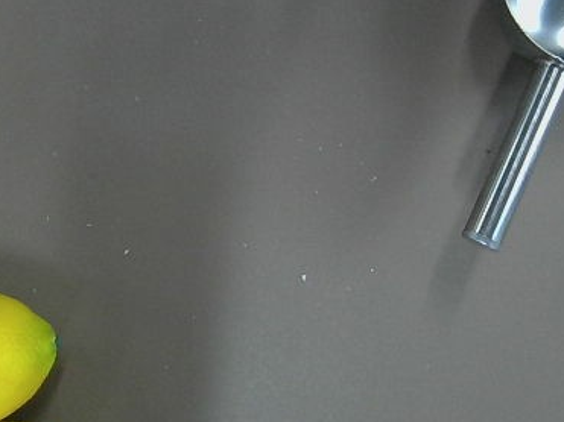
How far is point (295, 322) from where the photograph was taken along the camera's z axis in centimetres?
38.5

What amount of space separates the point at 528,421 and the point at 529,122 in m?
0.169

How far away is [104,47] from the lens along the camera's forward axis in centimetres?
37.4

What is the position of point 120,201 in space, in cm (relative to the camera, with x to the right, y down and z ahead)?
(-8.6, -0.6, 38.2)

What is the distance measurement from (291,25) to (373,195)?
0.101 meters

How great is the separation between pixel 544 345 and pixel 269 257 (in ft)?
0.515

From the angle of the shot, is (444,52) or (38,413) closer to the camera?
(444,52)

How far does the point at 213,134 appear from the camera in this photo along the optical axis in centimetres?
37.7

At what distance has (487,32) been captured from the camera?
36.8cm

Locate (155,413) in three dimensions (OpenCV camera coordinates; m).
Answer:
(-0.068, 0.110, 0.392)

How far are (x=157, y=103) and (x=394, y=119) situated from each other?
127 millimetres

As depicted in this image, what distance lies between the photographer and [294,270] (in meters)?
0.383

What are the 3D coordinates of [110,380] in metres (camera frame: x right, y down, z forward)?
(-0.093, 0.091, 0.391)

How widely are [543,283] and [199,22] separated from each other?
233 millimetres

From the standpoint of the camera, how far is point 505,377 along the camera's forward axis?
38.5 centimetres

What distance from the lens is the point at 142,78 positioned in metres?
0.375

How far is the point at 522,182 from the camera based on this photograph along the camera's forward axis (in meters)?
0.326

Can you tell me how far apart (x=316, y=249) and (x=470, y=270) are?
8.4 centimetres

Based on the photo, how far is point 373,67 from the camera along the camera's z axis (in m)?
0.371

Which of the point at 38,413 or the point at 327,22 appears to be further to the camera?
the point at 38,413
